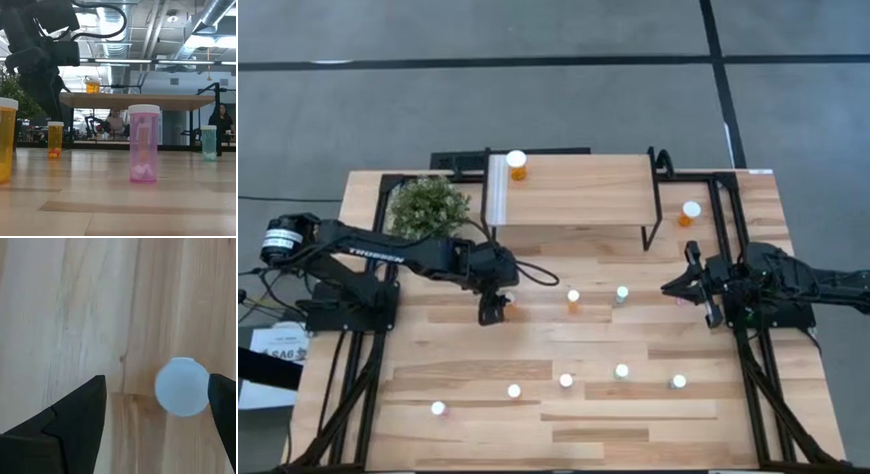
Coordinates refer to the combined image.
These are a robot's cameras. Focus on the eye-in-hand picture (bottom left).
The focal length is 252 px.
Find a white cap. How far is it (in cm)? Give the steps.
Position in the image: (182, 386)
Edges: (181, 417), (183, 357)
Size in the image = √((183 − 181)² + (417 − 357)²) = 60 px
Physical size ≈ 2.7 cm
Distance = focal length × physical size / size in the image = 252 × 2.7 / 60 = 11.3 cm
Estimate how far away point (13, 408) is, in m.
0.176
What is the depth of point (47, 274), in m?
0.185
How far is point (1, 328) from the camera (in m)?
0.182
